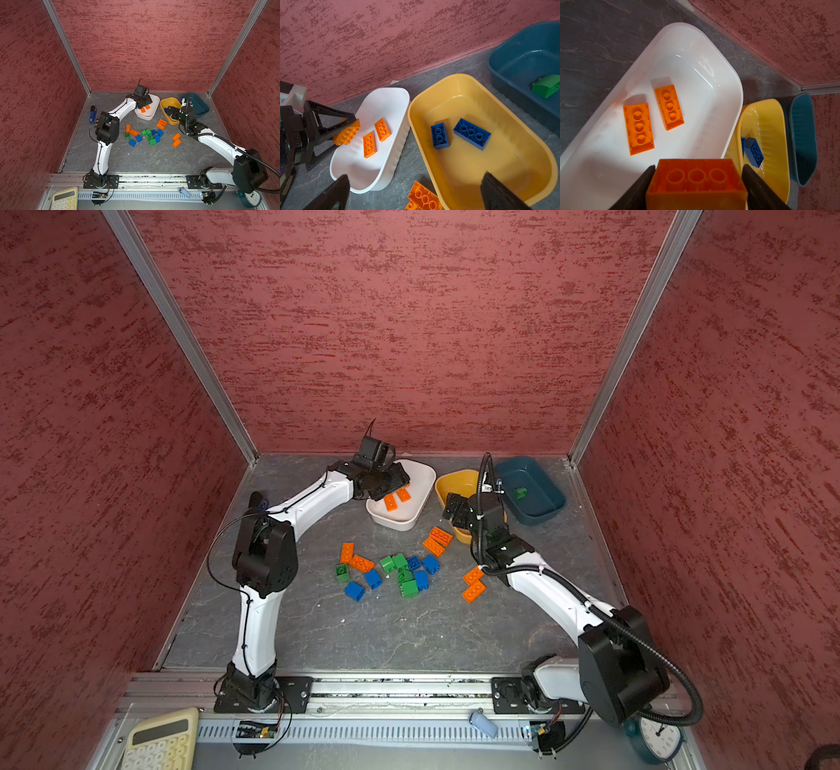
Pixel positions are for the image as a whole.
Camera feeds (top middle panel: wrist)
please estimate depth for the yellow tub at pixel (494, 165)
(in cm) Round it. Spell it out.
Twenty-four centimetres.
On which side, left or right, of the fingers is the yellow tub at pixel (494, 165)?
Right.
